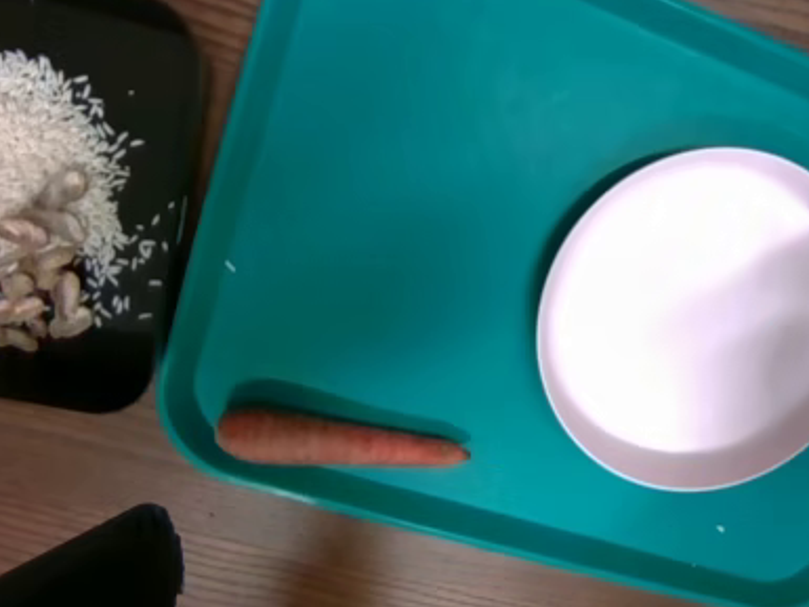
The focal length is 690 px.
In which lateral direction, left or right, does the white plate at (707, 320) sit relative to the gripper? Right.
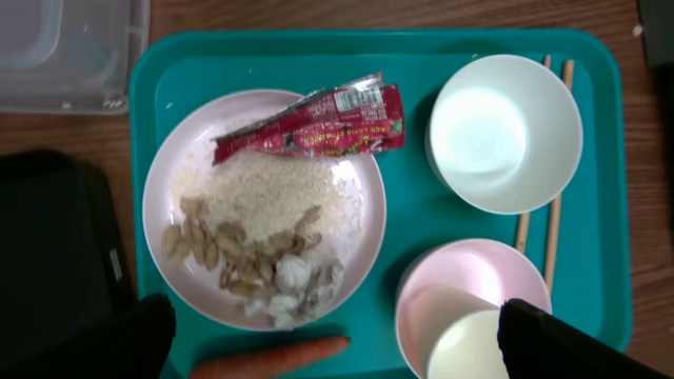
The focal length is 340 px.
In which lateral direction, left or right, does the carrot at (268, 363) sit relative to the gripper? Left.
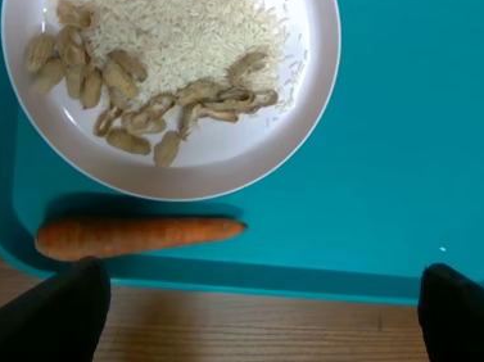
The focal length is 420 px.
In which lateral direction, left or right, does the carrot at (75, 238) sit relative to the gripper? Left.
